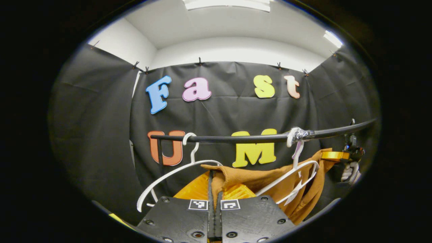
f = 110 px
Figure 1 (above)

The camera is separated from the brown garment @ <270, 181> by 136 mm.
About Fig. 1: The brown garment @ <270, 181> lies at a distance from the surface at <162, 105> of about 773 mm.
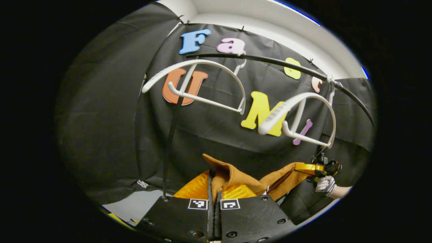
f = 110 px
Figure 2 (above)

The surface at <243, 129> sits 669 mm from the camera.
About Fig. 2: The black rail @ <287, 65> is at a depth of 170 mm.
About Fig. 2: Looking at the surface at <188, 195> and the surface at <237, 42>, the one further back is the surface at <237, 42>.
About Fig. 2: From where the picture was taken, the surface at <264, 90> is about 632 mm away.
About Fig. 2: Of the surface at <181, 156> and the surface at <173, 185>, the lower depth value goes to the surface at <181, 156>.
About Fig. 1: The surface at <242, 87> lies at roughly 732 mm from the camera.
